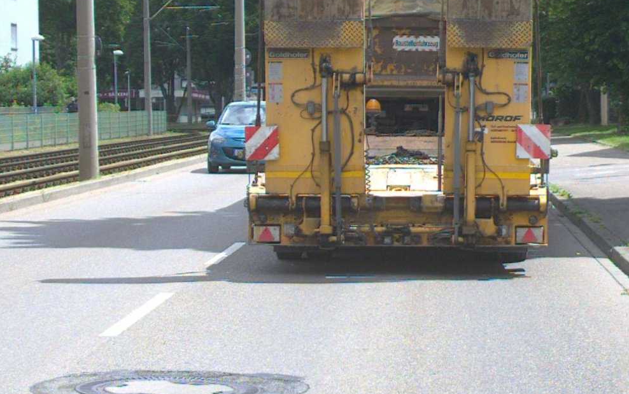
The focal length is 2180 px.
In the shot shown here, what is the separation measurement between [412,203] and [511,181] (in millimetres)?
848

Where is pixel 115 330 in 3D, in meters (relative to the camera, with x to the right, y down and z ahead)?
(-1.28, 0.85, 14.09)

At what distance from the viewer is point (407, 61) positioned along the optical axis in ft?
94.6

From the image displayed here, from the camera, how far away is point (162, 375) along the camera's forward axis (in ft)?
39.3

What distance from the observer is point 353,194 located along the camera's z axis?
17854 millimetres

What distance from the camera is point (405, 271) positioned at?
1892cm

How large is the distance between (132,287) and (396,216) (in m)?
2.34

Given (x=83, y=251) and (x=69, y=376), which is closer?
(x=69, y=376)

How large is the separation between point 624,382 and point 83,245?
36.8 feet

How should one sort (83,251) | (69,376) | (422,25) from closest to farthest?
(69,376)
(83,251)
(422,25)

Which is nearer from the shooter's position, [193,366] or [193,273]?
[193,366]

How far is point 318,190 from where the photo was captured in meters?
17.9

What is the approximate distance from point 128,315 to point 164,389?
148 inches

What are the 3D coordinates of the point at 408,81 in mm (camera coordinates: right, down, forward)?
(1244, -1504, 28785)

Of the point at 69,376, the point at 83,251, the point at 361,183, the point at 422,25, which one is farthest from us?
the point at 422,25

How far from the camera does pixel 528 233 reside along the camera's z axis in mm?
17965

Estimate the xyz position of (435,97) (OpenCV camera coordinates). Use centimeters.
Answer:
(163, -134, 2935)

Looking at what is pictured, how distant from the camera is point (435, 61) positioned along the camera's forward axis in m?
28.8

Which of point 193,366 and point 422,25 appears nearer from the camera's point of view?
point 193,366

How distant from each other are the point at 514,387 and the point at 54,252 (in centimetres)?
1018

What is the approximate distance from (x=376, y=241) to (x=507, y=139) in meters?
1.37

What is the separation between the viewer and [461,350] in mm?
13096

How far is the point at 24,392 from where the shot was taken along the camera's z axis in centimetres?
1124
